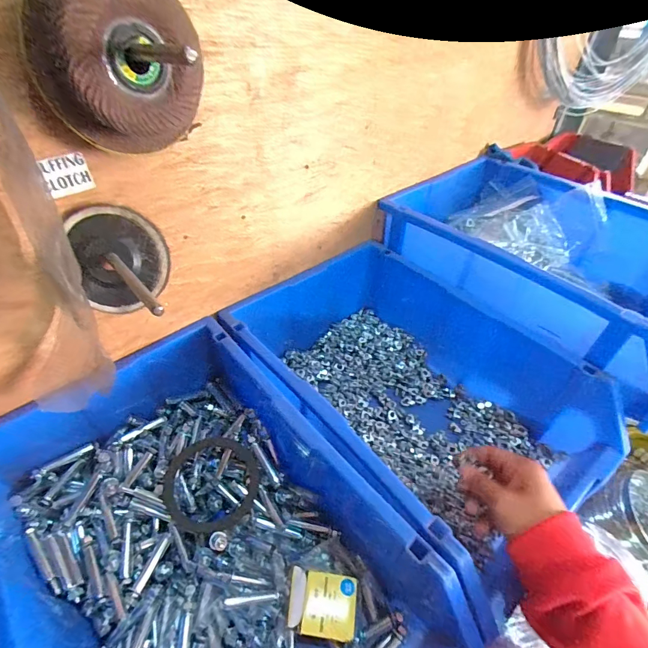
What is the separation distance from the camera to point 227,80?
0.372m

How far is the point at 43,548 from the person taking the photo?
0.361 metres

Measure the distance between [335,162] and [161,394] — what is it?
1.253ft

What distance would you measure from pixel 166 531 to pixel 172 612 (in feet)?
0.257

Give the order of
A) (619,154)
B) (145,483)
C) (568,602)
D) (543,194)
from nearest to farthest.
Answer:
(568,602)
(145,483)
(543,194)
(619,154)

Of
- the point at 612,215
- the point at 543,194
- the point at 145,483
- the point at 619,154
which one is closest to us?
the point at 145,483

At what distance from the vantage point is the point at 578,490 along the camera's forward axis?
41.4 cm

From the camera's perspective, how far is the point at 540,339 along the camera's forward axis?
1.620 feet

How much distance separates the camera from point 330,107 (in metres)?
0.463

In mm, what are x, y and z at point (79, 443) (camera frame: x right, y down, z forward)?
(-296, 145, 443)

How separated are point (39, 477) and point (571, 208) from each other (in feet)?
2.738

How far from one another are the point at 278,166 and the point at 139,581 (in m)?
0.476

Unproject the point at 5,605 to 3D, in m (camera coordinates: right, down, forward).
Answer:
(-0.240, 0.212, 0.267)

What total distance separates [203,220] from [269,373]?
18.7 centimetres

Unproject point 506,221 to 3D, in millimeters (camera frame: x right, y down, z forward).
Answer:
(316, -176, 676)

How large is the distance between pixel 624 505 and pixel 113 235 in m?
0.951

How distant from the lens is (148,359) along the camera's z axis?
45.9 centimetres

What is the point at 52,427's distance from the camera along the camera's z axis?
0.401 m

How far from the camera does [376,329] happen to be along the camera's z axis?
0.666 meters

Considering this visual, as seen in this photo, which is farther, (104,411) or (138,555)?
(104,411)

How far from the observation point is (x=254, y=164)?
0.433m

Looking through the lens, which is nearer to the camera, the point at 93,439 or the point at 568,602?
the point at 568,602

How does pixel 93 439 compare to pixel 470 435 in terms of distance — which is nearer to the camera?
pixel 93 439
